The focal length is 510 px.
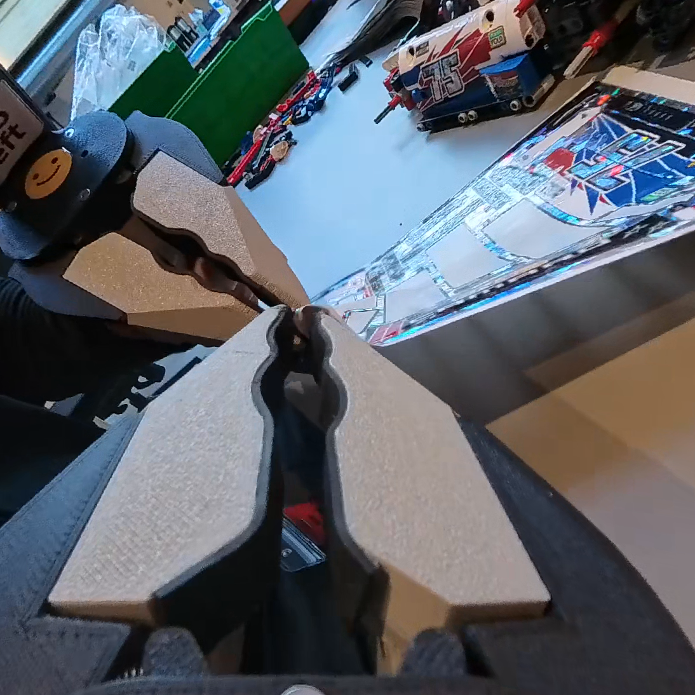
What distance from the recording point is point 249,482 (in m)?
0.079

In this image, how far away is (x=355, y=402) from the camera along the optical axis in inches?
3.90

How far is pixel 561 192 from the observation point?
19.8 cm

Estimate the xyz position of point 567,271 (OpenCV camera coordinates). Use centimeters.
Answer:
(6.2, -2.1, 15.3)

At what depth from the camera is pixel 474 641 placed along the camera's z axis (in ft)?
0.200

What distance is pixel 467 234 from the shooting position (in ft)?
0.700

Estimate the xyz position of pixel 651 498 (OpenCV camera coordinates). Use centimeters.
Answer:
(7.1, 3.6, 12.7)

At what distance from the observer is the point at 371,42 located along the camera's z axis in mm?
597

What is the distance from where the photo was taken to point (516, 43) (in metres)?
0.266

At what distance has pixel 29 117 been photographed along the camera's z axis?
205mm

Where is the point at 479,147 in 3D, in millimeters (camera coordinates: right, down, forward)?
(71, -108, 293)

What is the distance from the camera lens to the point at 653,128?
197mm

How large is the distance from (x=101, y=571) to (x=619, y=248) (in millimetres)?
149
